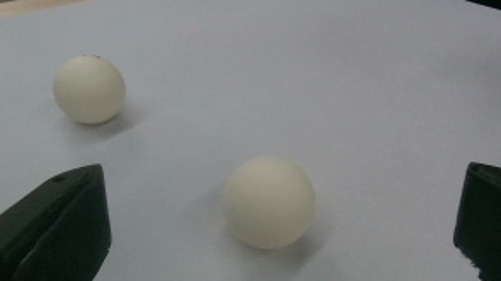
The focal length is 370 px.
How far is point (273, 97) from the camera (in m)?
0.261
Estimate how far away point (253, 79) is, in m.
0.278
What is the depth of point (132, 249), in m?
0.161
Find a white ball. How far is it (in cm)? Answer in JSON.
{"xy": [89, 86], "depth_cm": 20.2}
